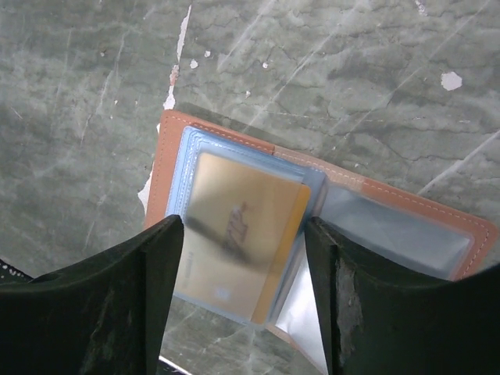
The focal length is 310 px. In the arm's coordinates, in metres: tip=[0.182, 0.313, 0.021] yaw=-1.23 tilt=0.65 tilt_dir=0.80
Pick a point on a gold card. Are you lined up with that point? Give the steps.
Gold card: pixel (245, 211)
Spot straight below the gripper: (249, 219)
Gap right in the image ≈ -0.001 m
Gap up in the image ≈ 0.005 m
Image right, in the arm's axes = (cos(yaw), sin(yaw)) = (cos(-1.23), sin(-1.23)) = (0.334, -0.942)
Image up, in the arm's axes = (-sin(yaw), cos(yaw)) = (0.942, 0.334)
Move = gap right × image right + gap up × image up = -0.001 × (0.334, -0.942) + 0.005 × (0.942, 0.334) = (0.004, 0.003) m
Target = tip + move = (0.182, 0.313) + (0.004, 0.003) = (0.186, 0.316) m
Distance to move = √(0.004² + 0.003²) = 0.005 m
Lined up (within 0.02 m)? 0.005 < 0.02, so yes
